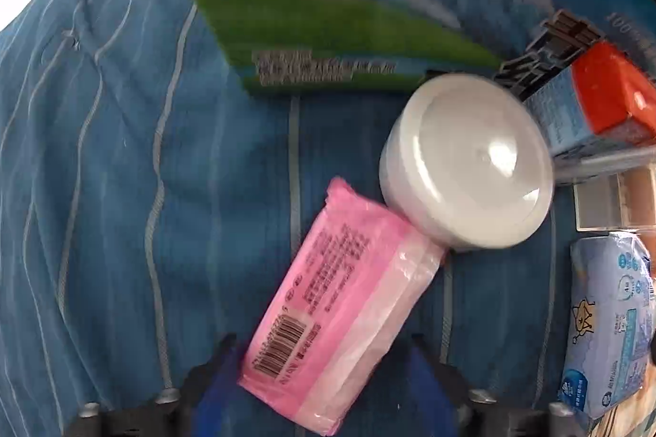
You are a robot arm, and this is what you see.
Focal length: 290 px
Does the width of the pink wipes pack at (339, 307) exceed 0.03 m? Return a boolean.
True

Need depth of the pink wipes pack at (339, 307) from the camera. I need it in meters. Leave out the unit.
0.104

